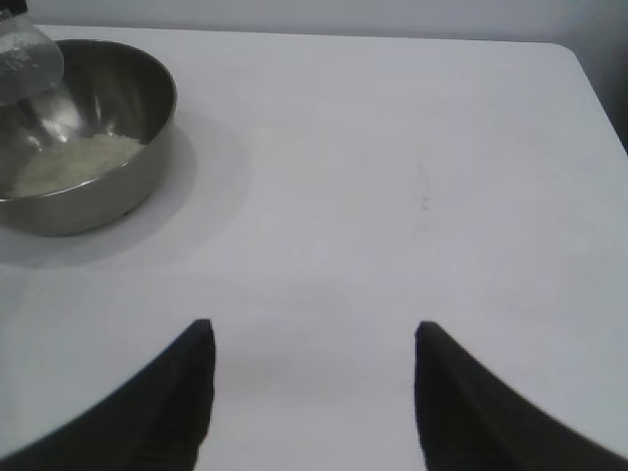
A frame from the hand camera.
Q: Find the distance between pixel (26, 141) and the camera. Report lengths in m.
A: Approximately 0.505 meters.
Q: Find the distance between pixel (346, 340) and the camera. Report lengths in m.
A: Approximately 0.375 meters.
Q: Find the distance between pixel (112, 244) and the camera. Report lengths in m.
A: Approximately 0.441 meters.
